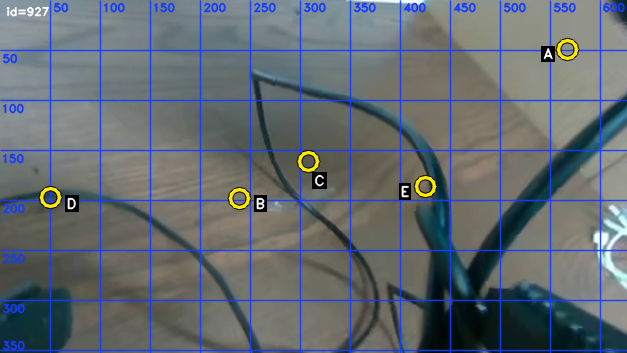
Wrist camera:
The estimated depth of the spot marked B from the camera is four hundred fourteen millimetres.
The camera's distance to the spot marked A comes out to seven hundred twenty-three millimetres.
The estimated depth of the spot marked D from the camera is three hundred thirty-two millimetres.
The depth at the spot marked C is four hundred eighty-four millimetres.
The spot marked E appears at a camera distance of five hundred fifty-one millimetres.
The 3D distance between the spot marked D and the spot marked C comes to two hundred forty-one millimetres.
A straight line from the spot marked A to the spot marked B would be five hundred seventy-nine millimetres long.
